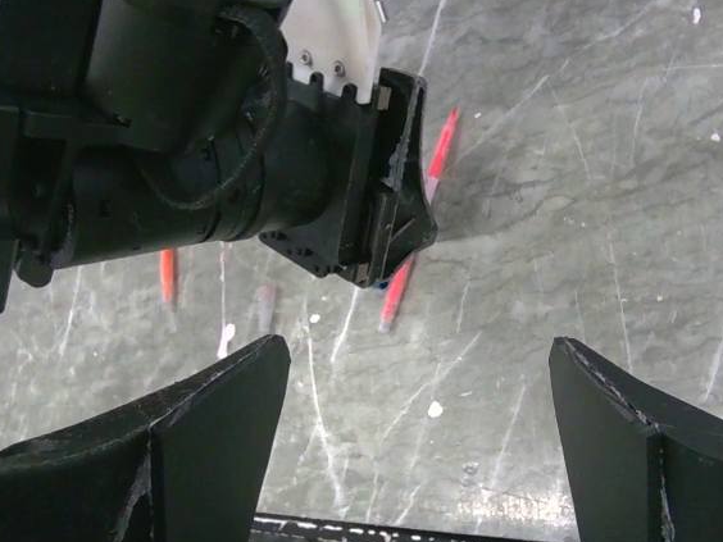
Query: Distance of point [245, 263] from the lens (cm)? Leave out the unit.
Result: 42.8
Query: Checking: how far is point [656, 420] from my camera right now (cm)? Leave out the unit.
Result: 8.0
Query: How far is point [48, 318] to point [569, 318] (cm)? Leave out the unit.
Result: 47.4
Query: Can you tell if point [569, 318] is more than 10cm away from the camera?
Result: Yes.
